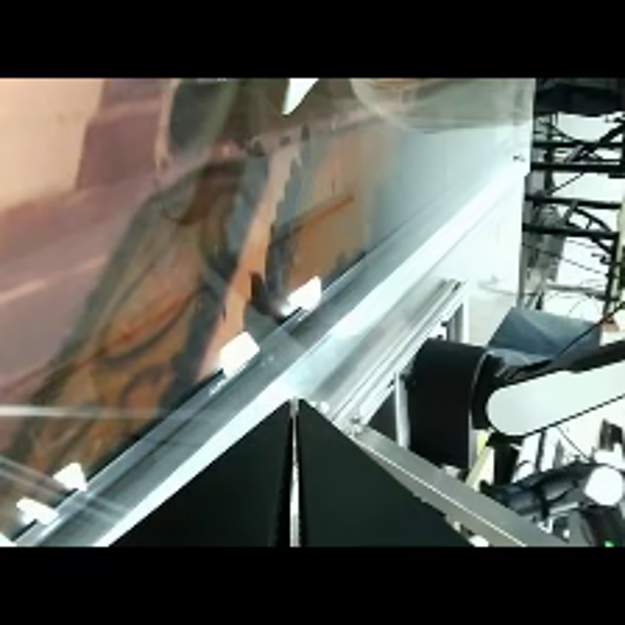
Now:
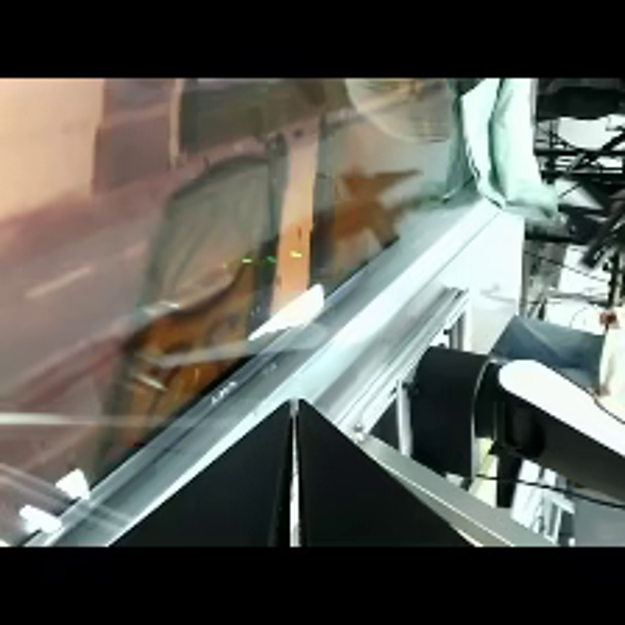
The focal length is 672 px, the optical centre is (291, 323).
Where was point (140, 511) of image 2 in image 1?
[138, 503]
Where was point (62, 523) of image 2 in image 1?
[59, 514]
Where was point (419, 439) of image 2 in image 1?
[417, 430]
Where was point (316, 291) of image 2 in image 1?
[313, 284]
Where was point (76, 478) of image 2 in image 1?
[73, 470]
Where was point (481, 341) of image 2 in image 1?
[478, 333]
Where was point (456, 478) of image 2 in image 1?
[453, 470]
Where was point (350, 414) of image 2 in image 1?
[347, 406]
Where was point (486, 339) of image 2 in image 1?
[484, 330]
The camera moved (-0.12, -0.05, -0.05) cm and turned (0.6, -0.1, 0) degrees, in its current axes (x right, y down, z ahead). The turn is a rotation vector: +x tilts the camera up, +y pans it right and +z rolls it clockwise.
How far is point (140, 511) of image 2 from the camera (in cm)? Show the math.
Match in image 1: (138, 503)
Lens distortion: small
Corrected for the turn = (138, 503) rotated by (-0.6, 0.1, 0) degrees = (139, 510)
Shift in x = 139 − 140 = -1 px, too small to triangulate
Estimated depth ≈ 42.3 cm
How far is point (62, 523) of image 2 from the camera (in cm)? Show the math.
Match in image 1: (59, 514)
Lens distortion: small
Corrected for the turn = (59, 514) rotated by (-0.6, 0.1, 0) degrees = (60, 522)
Shift in x = 60 − 62 = -2 px, too small to triangulate
Estimated depth ≈ 38.0 cm
